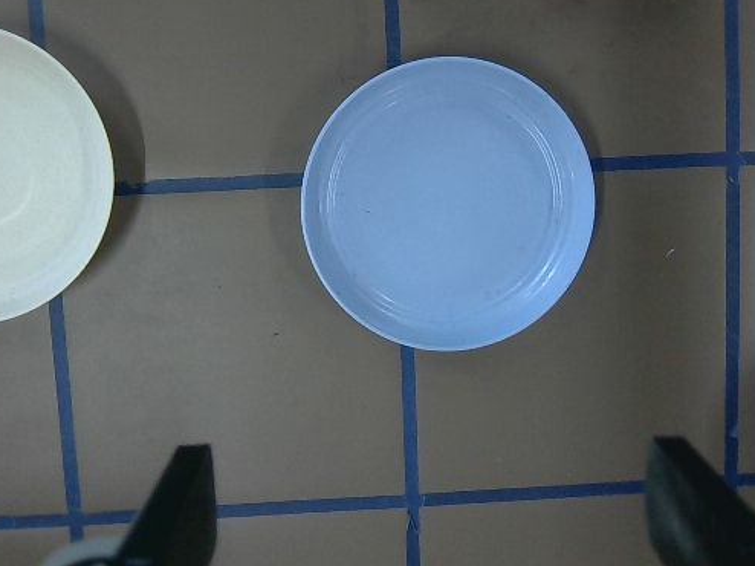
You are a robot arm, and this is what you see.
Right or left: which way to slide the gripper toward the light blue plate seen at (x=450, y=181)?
right

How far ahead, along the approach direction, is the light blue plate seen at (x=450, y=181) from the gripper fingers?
34 centimeters

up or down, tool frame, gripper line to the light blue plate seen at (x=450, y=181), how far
up 3 centimeters

